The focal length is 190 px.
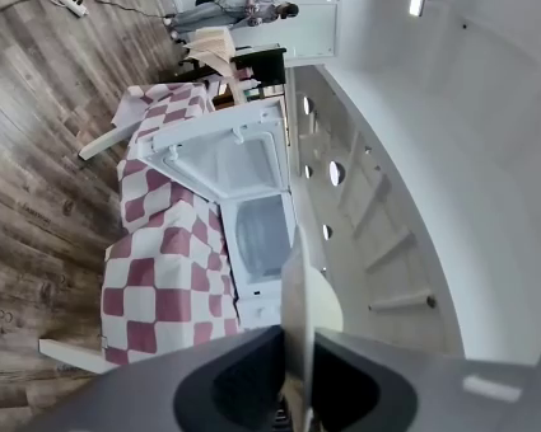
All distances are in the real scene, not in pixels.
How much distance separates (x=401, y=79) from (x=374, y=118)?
62.59 inches

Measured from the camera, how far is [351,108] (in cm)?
243.0

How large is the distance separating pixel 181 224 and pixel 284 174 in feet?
0.951

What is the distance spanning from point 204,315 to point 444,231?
1991 millimetres

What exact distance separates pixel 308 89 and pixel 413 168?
3882 millimetres

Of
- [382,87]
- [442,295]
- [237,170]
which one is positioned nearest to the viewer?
[237,170]

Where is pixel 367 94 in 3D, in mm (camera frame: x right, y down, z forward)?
(1396, -1837, 2426)

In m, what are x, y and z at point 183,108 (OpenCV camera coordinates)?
(-0.317, -0.396, 0.636)

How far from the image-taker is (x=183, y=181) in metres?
0.420

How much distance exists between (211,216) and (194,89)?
1.780 feet

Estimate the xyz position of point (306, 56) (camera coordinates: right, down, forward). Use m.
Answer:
(0.583, -2.851, 2.874)

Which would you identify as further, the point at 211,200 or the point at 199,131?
the point at 211,200

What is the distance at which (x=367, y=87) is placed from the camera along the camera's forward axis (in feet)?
8.339

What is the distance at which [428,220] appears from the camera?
56.52 inches

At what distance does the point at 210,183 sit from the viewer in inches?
19.14

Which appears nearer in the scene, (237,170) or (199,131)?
(199,131)

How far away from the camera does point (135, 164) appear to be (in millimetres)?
520

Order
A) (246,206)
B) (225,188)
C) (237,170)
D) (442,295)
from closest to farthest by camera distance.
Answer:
1. (237,170)
2. (225,188)
3. (246,206)
4. (442,295)

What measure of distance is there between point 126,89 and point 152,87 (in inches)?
4.58

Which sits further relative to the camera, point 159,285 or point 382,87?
point 382,87

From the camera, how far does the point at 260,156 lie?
0.397 metres

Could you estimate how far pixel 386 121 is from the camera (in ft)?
6.884

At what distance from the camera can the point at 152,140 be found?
0.942 ft
